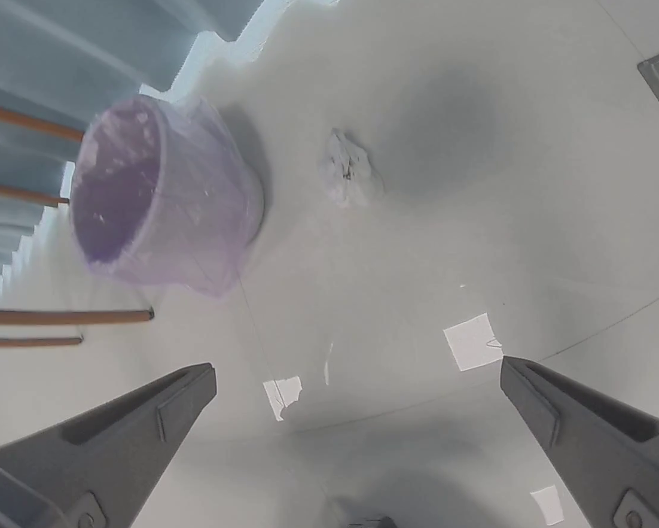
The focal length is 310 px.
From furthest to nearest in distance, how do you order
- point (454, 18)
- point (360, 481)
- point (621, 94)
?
point (360, 481) → point (454, 18) → point (621, 94)

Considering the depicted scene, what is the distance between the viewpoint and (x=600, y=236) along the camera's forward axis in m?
0.338

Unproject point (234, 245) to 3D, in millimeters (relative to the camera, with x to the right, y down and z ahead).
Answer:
(-143, -26, 460)

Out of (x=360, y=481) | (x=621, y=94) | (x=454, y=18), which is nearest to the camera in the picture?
(x=621, y=94)

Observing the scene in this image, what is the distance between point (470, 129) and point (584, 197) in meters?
0.197

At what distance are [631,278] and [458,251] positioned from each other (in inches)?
10.45

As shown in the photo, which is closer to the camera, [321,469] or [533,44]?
[533,44]

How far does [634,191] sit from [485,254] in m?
0.252

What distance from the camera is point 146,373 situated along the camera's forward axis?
2.315 feet

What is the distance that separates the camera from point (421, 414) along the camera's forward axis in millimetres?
452

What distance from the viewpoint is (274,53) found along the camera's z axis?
1.775 feet

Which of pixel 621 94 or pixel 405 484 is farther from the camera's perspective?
pixel 405 484

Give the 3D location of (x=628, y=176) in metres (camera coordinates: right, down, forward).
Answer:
(0.432, -0.111, 0.313)

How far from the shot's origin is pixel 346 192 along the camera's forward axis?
0.432 meters

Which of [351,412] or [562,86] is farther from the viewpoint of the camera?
[351,412]

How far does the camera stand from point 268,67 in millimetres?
545

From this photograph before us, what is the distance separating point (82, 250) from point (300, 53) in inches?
20.09

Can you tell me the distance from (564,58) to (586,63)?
0.038 metres

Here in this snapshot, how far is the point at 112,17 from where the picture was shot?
1.363ft

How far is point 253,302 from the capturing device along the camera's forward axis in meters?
0.567

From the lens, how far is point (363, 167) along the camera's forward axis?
0.418 m

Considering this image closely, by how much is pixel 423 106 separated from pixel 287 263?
1.124 ft

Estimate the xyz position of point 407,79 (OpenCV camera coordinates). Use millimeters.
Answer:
(124, -298, 437)
